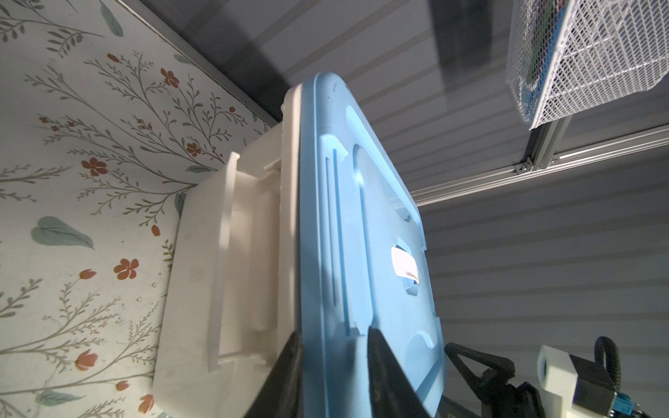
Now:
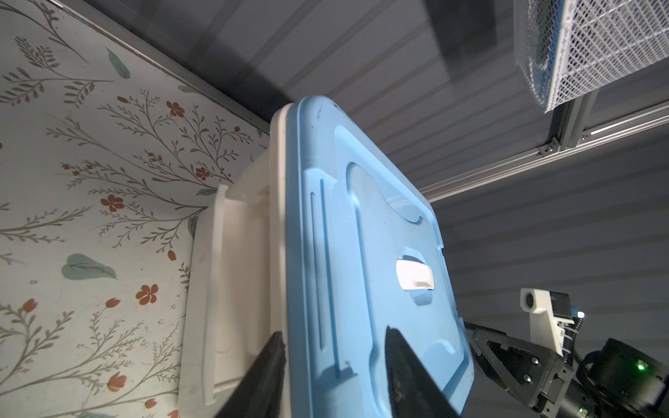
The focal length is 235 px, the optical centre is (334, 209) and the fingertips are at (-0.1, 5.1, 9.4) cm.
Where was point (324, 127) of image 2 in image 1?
[338, 102]
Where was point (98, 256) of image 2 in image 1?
[74, 222]
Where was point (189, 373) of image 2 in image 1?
[167, 356]
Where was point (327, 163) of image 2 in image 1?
[340, 135]
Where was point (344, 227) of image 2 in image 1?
[351, 200]
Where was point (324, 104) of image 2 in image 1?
[338, 81]
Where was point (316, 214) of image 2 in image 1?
[330, 179]
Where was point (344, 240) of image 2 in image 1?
[351, 212]
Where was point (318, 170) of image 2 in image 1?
[333, 137]
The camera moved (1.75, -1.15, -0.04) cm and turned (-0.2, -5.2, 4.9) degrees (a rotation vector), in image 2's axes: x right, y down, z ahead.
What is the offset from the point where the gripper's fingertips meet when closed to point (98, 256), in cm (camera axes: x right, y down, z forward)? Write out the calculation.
Match in image 1: (74, 222)
Lens distortion: small
Corrected for the turn = (74, 222) rotated by (0.2, 5.2, -4.9) degrees = (119, 239)
Disparity in x = 119 - 98 = 21 px
Pixels from centre = 119 - 334 = -215 px
Depth = (focal length · move right - pixels from centre · move ahead) / disparity = (235 · 1.75 - (-215) · (-0.04)) / 21 = (411.25 - 8.6) / 21 = 402.65 / 21 = 19.2 cm
Right of the camera ≈ -19.4 cm
Down from the camera ≈ 3.6 cm
Offset = (right, down, depth) - fingertips = (-19.4, 3.6, 19.2) - (-0.1, 5.1, 9.4) = (-19.3, -1.5, 9.8) cm
Between the fingers? no
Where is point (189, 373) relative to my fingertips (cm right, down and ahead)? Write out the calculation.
Match in image 1: (167, 356)
Lens distortion: small
Corrected for the turn = (167, 356) rotated by (0.2, 5.2, -4.9) degrees = (210, 359)
Disparity in x = 210 - 189 = 21 px
Pixels from centre = 210 - 334 = -124 px
Depth = (focal length · move right - pixels from centre · move ahead) / disparity = (235 · 1.75 - (-124) · (-0.04)) / 21 = (411.25 - 4.96) / 21 = 406.29 / 21 = 19.3 cm
Right of the camera ≈ -12.0 cm
Down from the camera ≈ 12.6 cm
Offset = (right, down, depth) - fingertips = (-12.0, 12.6, 19.3) - (-0.1, 5.1, 9.4) = (-11.9, 7.5, 9.9) cm
Between the fingers? no
